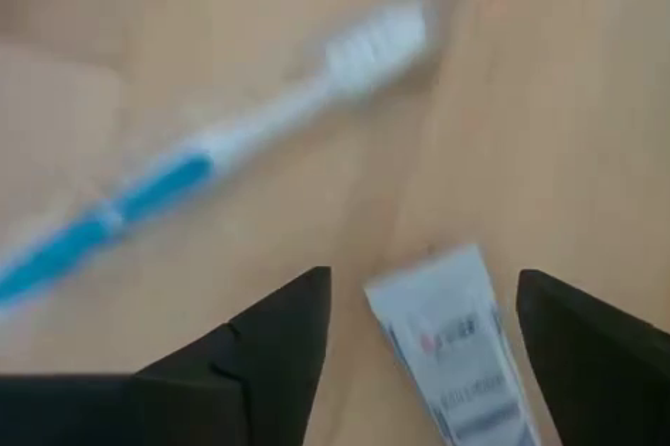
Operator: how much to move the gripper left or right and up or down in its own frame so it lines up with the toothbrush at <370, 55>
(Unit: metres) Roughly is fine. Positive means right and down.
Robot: (-0.02, -0.05)
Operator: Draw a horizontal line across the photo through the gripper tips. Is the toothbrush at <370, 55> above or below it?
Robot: above
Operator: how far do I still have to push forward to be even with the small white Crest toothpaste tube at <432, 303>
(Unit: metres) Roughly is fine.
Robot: 0.02
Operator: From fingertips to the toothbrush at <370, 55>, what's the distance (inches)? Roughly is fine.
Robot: 3
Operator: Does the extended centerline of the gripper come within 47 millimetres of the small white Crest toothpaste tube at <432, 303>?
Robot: yep
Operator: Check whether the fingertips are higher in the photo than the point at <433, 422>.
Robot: yep
